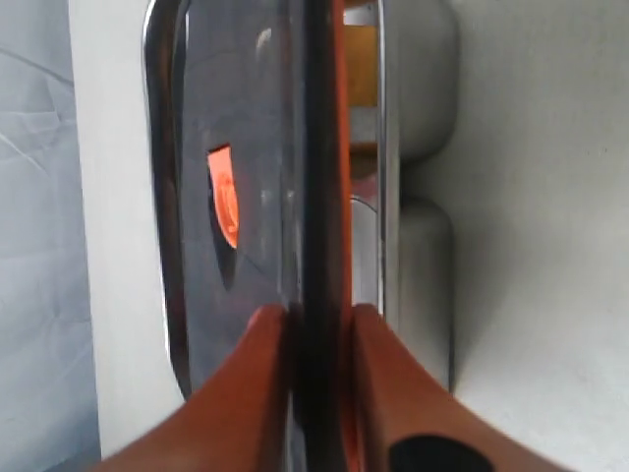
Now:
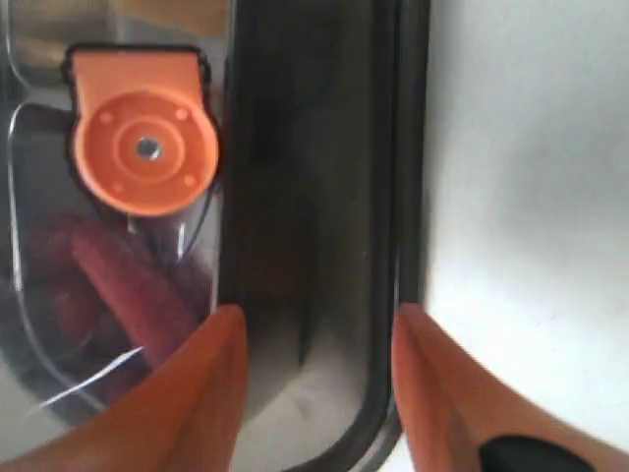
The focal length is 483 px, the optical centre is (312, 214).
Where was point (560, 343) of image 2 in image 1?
out of view
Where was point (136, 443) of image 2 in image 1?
on the gripper
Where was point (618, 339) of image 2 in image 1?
out of view
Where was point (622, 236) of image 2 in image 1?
out of view
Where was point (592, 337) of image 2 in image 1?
out of view
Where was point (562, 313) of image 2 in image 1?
out of view
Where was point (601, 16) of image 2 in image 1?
out of view
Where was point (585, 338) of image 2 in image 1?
out of view
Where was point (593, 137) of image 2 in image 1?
out of view
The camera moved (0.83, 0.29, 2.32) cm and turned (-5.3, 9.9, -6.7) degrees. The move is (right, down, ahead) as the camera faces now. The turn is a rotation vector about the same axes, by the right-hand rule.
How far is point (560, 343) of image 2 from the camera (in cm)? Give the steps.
In image 1: out of view, so can't triangulate
Estimated depth ≈ 14.1 cm
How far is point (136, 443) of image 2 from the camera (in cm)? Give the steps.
In image 1: it moves with the camera, so can't triangulate
Estimated depth ≈ 6.4 cm
